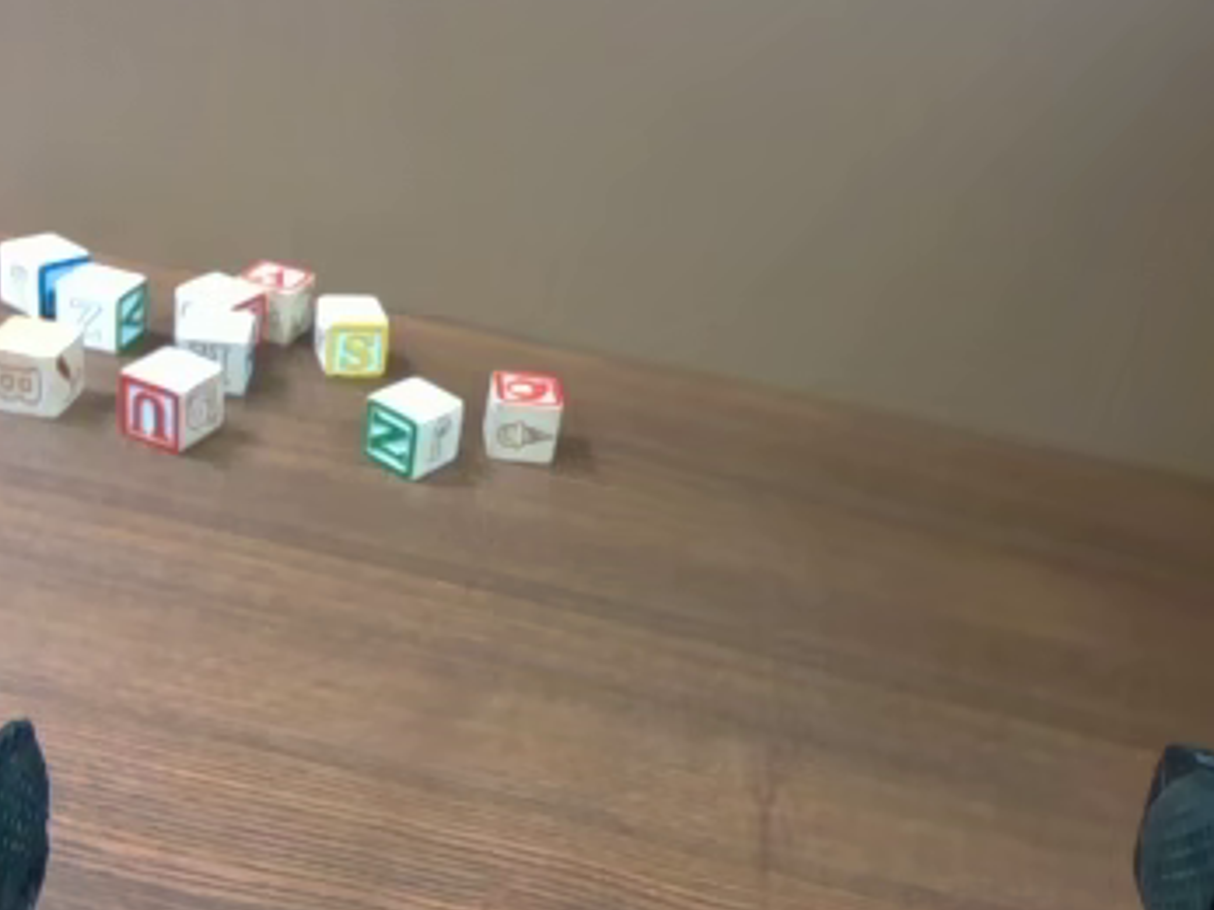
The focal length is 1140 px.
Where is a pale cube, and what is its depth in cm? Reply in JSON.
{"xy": [173, 383], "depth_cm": 45.2}
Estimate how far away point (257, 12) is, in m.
0.568
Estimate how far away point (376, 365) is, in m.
0.551
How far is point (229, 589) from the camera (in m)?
0.390
